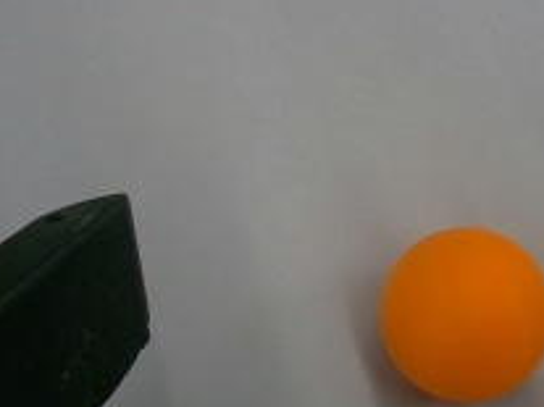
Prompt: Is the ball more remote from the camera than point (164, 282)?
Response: No.

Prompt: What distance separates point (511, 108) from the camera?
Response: That's 0.168 m.

